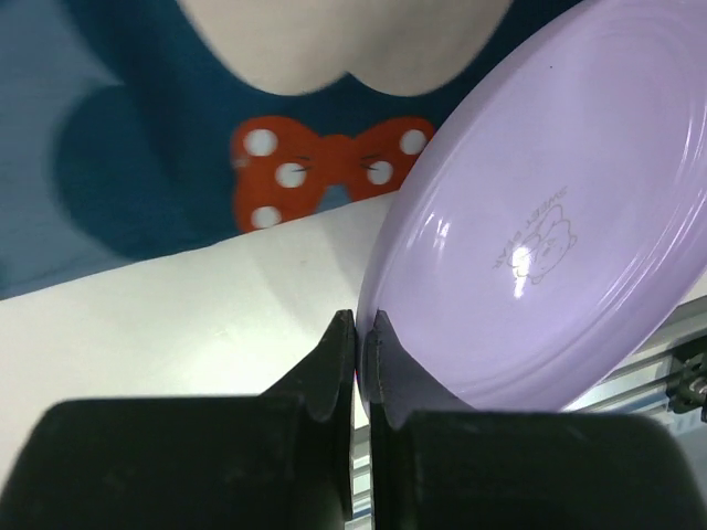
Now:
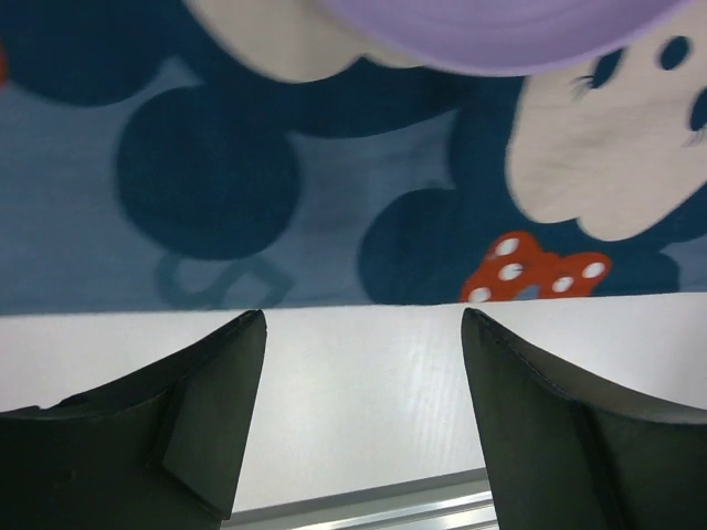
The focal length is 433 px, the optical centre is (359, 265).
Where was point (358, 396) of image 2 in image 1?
[193, 369]
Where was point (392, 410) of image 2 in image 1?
[247, 374]
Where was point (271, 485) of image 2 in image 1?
hidden
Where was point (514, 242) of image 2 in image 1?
[266, 133]
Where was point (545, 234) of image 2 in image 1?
[308, 111]
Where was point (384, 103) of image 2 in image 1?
out of view
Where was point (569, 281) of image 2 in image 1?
[386, 166]
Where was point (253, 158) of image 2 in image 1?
out of view
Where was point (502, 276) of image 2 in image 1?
[281, 184]
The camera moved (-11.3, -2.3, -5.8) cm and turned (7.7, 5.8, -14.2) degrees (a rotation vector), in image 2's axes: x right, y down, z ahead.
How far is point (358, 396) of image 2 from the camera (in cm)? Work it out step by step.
Match in image 1: (193, 369)
Lens distortion: small
With the camera's turn undone = (193, 369) rotated by (-7.7, -5.8, 14.2) degrees = (103, 385)
Parallax in x = 103 - 358 = -255 px
Pixels from centre = 103 - 359 = -256 px
Depth = (focal length · move right - pixels from centre · move ahead) / parallax = (433 · (-11.3) - (-256) · (-5.8)) / (-255) = (-4892.9 - 1484.8) / (-255) = -6377.7 / (-255) = 25.0 cm
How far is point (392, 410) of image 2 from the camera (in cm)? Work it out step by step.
Match in image 1: (247, 374)
Lens distortion: small
With the camera's turn undone = (247, 374) rotated by (-7.7, -5.8, 14.2) degrees = (160, 404)
Parallax in x = 160 - 392 = -232 px
Pixels from centre = 160 - 359 = -199 px
Depth = (focal length · move right - pixels from centre · move ahead) / parallax = (433 · (-11.3) - (-199) · (-5.8)) / (-232) = (-4892.9 - 1154.2) / (-232) = -6047.1 / (-232) = 26.1 cm
